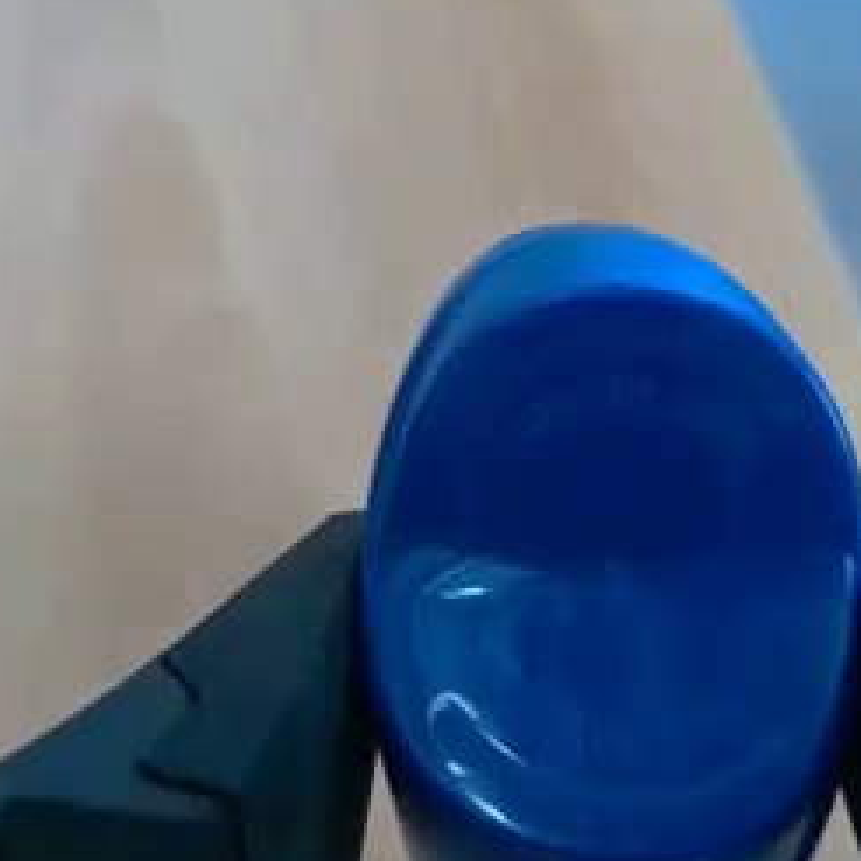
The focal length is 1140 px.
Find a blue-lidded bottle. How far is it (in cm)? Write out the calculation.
Location: (617, 523)
Edges: (365, 607), (859, 607)
Apparent size = 859 - 365 = 494 px
Physical size: about 3.7 cm
Depth = focal length * physical size / apparent size = 1140 * 3.7 / 494 = 8.5 cm
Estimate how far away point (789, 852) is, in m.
0.082
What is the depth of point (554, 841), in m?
0.078
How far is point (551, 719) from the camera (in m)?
0.081
